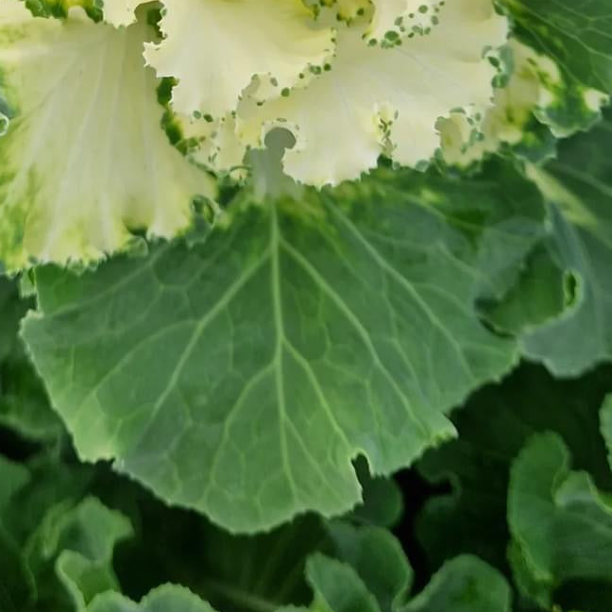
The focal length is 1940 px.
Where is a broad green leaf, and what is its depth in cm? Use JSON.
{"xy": [286, 340], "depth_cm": 46.2}
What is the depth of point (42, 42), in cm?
41.5
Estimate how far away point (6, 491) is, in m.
0.511
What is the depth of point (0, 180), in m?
0.413
